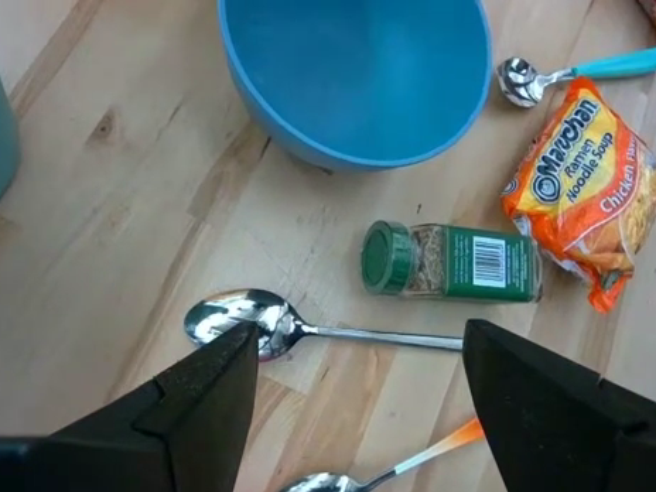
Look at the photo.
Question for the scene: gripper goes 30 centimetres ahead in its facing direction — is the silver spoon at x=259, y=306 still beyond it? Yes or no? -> No
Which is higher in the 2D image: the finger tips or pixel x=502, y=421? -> The finger tips
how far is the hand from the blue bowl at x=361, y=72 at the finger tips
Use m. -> 0.235 metres
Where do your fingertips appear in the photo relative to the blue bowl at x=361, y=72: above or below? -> Below
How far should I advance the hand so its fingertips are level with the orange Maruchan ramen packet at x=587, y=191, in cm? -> 20.9 centimetres
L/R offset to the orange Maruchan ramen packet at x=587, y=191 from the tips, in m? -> Right by 0.169 metres
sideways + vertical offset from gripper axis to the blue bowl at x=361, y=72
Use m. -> Right by 0.015 metres and up by 0.068 metres
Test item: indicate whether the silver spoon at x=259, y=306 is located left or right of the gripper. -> Left
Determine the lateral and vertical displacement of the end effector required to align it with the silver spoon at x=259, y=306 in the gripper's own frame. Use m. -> Left by 0.046 metres and down by 0.060 metres
